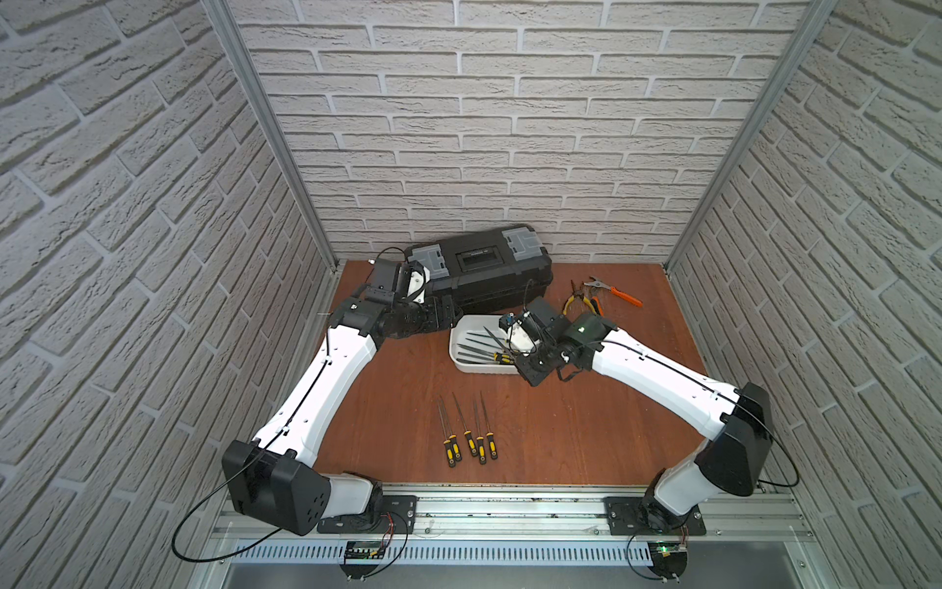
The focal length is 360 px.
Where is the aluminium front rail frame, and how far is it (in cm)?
(571, 515), 77.1 cm
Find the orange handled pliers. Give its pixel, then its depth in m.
(594, 284), 1.161 m
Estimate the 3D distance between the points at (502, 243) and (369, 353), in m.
0.624
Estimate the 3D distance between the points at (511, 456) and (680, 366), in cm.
48.9
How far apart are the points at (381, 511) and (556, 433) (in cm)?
42.5
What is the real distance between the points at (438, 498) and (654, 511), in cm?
44.0
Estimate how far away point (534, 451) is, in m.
0.846
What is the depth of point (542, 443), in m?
0.859
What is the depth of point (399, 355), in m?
1.000
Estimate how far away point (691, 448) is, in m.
0.857
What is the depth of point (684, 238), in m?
1.156
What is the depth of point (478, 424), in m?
0.877
